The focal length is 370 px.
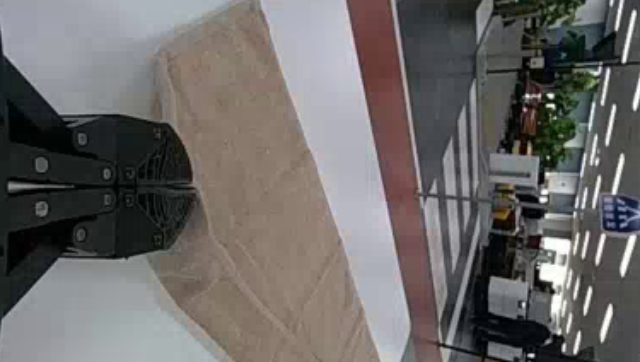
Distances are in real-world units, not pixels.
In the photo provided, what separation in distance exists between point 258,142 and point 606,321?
10.590m

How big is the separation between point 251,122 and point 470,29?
20.642 ft

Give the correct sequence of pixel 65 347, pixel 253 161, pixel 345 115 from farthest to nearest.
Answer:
pixel 345 115 > pixel 253 161 > pixel 65 347

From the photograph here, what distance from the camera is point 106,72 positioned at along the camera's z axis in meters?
0.304

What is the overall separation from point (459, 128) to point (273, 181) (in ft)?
18.461

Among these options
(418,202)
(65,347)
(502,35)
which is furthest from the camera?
(502,35)

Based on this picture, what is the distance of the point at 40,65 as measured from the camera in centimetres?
26.4

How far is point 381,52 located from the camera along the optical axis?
2.808 metres

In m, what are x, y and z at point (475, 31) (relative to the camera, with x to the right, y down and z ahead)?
(2.582, -2.484, 6.163)

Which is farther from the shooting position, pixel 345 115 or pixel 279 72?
pixel 345 115

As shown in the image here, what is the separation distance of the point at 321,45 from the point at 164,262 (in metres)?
0.373

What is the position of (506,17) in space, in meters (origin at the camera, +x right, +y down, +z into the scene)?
(3.889, -3.409, 7.741)

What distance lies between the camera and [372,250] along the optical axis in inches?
30.66

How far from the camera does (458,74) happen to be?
527.1 centimetres

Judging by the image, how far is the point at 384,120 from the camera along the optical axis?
116.36 inches

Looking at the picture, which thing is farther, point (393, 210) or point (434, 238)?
point (434, 238)

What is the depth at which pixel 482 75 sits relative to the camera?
6.467 metres

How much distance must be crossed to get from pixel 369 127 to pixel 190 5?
41.4cm

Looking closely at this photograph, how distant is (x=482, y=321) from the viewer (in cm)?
878.4

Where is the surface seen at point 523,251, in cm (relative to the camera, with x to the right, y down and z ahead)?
(566.0, 198.0, 1025.1)

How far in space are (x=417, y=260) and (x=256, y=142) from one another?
394.8 centimetres

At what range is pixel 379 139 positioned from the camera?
113.85 inches

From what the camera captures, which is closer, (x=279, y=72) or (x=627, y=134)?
(x=279, y=72)
